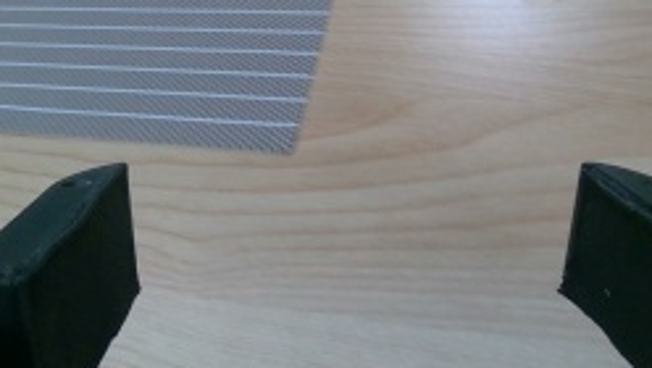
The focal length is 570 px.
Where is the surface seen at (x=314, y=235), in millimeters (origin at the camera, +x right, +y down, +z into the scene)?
(-4, 16, 180)

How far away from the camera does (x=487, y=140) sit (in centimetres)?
19.4

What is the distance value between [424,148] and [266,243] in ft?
0.203

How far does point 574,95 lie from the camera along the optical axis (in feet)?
0.660

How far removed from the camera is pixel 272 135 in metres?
0.205

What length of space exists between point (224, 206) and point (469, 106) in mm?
92

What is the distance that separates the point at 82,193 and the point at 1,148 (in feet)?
0.534

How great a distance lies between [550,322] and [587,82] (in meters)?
0.092

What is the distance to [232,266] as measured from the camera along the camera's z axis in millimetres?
176

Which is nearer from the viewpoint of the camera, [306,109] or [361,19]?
[306,109]

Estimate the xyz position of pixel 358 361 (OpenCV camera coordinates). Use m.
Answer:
(0.009, 0.047, 0.156)

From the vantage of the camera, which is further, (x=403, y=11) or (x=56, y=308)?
(x=403, y=11)

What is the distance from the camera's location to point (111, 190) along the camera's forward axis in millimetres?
85

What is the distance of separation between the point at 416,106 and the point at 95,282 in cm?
14.9

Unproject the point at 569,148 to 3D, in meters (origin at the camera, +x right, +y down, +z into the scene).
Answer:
(0.079, -0.012, 0.189)

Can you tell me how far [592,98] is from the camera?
200 millimetres

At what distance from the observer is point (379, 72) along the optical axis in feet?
0.715

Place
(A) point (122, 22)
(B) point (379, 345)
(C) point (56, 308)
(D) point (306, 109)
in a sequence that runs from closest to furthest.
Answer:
1. (C) point (56, 308)
2. (B) point (379, 345)
3. (D) point (306, 109)
4. (A) point (122, 22)

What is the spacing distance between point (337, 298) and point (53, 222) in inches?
4.14

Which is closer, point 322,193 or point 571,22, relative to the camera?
point 322,193

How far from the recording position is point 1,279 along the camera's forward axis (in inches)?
2.41

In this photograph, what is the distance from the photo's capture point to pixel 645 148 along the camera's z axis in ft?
0.609

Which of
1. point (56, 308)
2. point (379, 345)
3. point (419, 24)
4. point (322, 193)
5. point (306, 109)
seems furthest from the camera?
point (419, 24)
